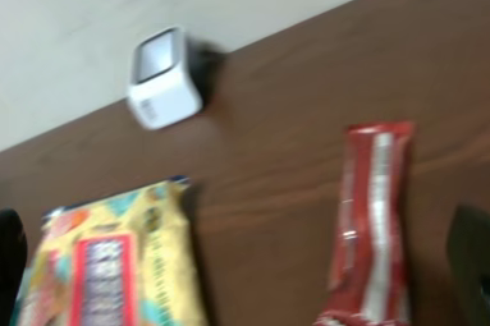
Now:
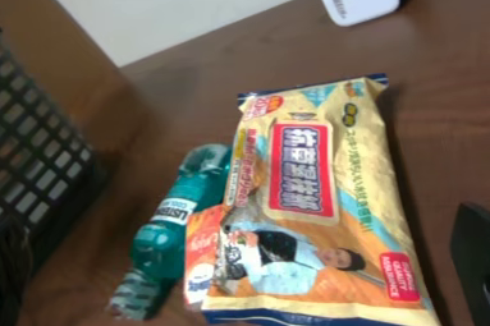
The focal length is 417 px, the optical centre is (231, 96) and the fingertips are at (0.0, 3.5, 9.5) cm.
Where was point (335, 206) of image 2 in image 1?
[137, 318]
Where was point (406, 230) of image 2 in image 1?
out of view
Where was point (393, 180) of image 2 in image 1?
[193, 279]
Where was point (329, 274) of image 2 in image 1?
out of view
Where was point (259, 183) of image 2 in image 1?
[57, 310]
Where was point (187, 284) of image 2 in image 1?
out of view
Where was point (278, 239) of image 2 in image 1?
out of view
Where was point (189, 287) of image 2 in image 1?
out of view
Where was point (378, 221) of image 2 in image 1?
[177, 324]
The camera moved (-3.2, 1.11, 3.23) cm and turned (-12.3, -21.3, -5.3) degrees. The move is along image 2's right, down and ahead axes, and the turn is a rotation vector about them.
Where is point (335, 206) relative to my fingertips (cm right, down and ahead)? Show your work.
In image 1: (137, 318)
Lens distortion: small
Corrected for the turn = (137, 318) rotated by (12.3, 21.3, 5.3) degrees = (281, 208)
Parallax in x = 281 − 335 = -54 px
Pixels from centre = 281 − 231 = 50 px
Depth = (focal length × move right − pixels from centre × move ahead) ÷ parallax = (417 × (-3.2) − 50 × 3.23) ÷ (-54) = (-1334.4 − 161.5) ÷ (-54) = -1495.9 ÷ (-54) = 27.7 cm
Right of the camera = (x − centre x) × depth ÷ focal length = (335 − 231) × 27.7 ÷ 417 = 6.9 cm
Down from the camera = (y − centre y) × depth ÷ focal length = (206 − 96) × 27.7 ÷ 417 = 7.3 cm
From the fingertips = (right, down, depth) − fingertips = (6.9, 7.3, 27.7) − (0.0, 3.5, 9.5) = (6.9, 3.8, 18.2) cm
Between the fingers? no
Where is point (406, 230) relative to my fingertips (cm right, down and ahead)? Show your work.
In image 1: out of view, so can't triangulate
Depth ≈ 25.2 cm
Right of the camera = (x − centre x) × depth ÷ focal length = (406 − 231) × 25.2 ÷ 417 = 10.6 cm
Down from the camera = (y − centre y) × depth ÷ focal length = (230 − 96) × 25.2 ÷ 417 = 8.1 cm
From the fingertips = (right, down, depth) − fingertips = (10.6, 8.1, 25.2) − (0.0, 3.5, 9.5) = (10.6, 4.6, 15.7) cm
Between the fingers? no
